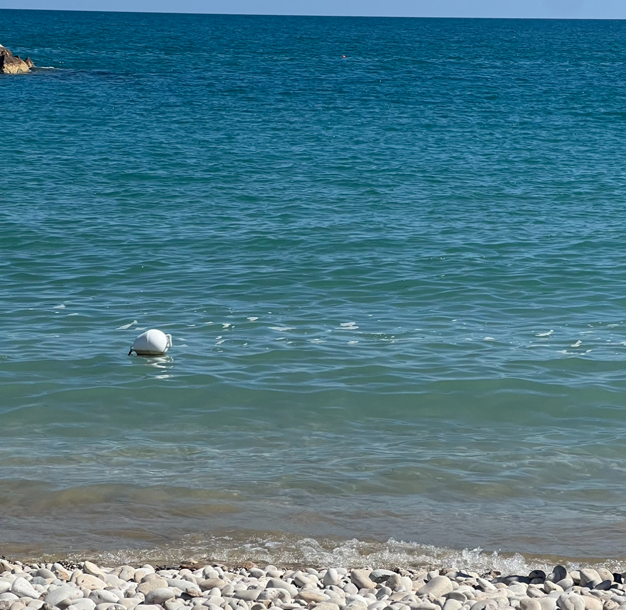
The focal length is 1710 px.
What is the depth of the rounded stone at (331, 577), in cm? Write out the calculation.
Edge pixels: (331, 568), (331, 585)
Physical size ≈ 11.3 cm
Size in the image = 585 − 568 = 17 px
Depth = focal length × physical size ÷ size in the image = 1710 × 11.3 ÷ 17 = 1136.6 cm
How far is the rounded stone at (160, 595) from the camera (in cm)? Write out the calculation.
Edge pixels: (145, 596), (175, 595)
Physical size ≈ 17.8 cm
Size in the image = √((175 − 145)² + (596 − 595)²) = 30 px
Depth = focal length × physical size ÷ size in the image = 1710 × 17.8 ÷ 30 = 1014.6 cm
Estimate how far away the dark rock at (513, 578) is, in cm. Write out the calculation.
Edge pixels: (493, 581), (530, 578)
Physical size ≈ 24.4 cm
Size in the image = √((530 − 493)² + (581 − 578)²) = 37 px
Depth = focal length × physical size ÷ size in the image = 1710 × 24.4 ÷ 37 = 1127.7 cm
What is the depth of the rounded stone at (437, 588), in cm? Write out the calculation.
Edge pixels: (417, 594), (449, 578)
Physical size ≈ 22.7 cm
Size in the image = √((449 − 417)² + (594 − 578)²) = 36 px
Depth = focal length × physical size ÷ size in the image = 1710 × 22.7 ÷ 36 = 1078.2 cm
